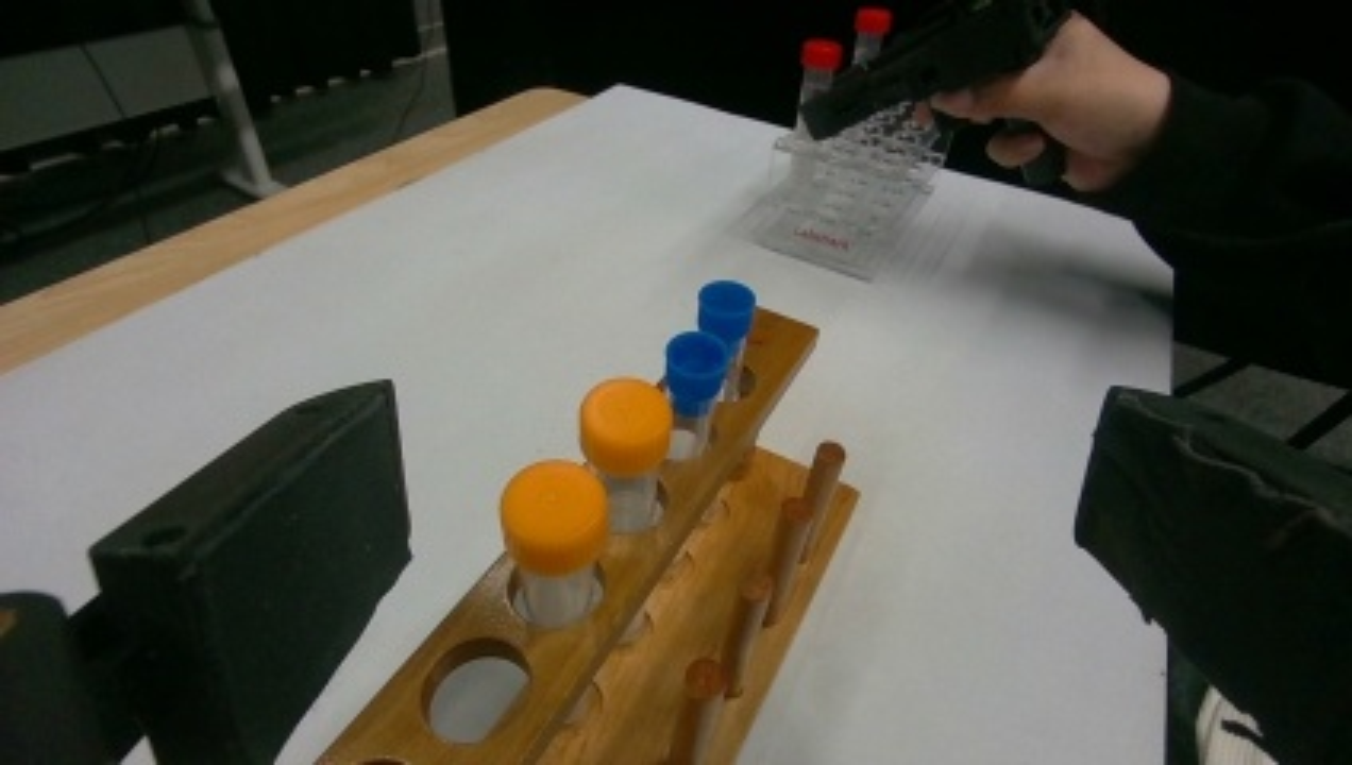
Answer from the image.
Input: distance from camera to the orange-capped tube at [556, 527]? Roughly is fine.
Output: 5 inches
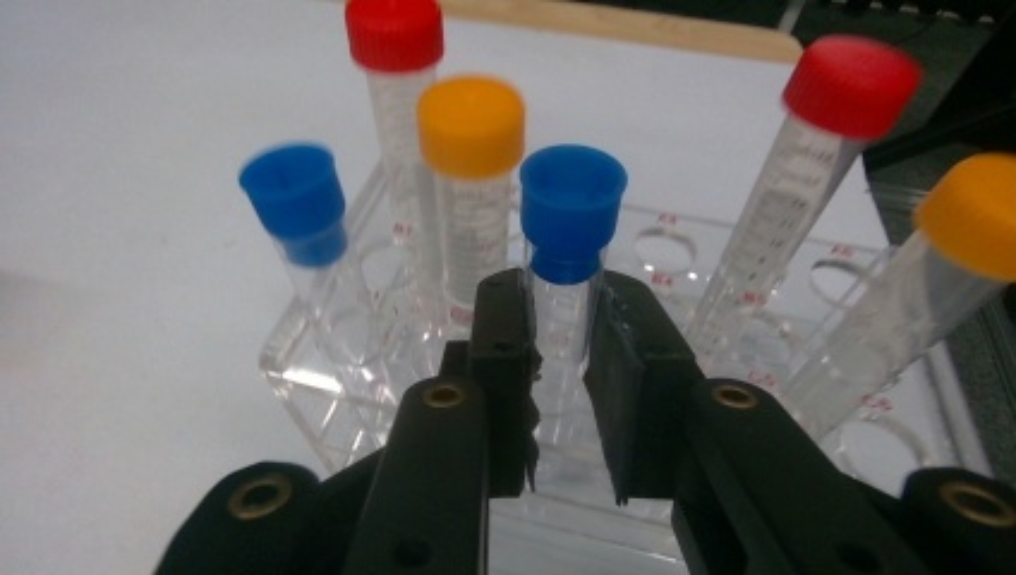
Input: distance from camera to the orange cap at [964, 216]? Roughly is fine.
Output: 3 inches
